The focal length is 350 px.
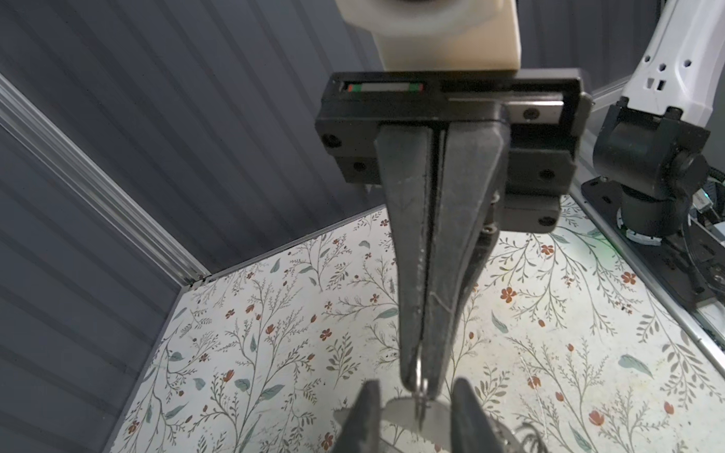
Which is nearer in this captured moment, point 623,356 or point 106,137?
point 623,356

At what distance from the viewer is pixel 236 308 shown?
2.081ft

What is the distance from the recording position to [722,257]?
30.4 centimetres

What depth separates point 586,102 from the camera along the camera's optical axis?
0.108 meters

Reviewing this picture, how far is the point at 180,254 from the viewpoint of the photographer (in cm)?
78.7

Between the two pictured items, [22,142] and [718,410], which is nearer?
[718,410]

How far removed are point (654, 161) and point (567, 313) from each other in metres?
0.168

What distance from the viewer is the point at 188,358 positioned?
0.604 meters

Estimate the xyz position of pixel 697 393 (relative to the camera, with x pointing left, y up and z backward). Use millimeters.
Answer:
(-279, -130, -263)

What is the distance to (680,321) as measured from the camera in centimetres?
30.0

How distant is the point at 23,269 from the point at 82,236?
9.6cm

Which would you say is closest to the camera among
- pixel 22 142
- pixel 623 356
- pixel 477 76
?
pixel 477 76

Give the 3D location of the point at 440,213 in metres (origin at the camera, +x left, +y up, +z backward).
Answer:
(-0.025, 0.004, -0.109)

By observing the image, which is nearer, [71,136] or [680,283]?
[680,283]

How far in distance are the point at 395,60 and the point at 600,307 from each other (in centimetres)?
34.9

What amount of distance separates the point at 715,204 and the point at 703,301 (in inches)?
5.32

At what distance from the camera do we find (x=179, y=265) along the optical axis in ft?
2.593

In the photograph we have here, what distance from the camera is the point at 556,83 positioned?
11.3 centimetres

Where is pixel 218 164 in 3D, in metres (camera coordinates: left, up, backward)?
(0.252, 0.108, -0.667)

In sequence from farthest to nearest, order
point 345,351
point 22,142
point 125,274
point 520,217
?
point 125,274 > point 22,142 > point 345,351 > point 520,217

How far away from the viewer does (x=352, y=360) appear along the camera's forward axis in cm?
45.4

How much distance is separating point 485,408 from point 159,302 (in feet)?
2.108

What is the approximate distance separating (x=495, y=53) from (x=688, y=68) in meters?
0.272
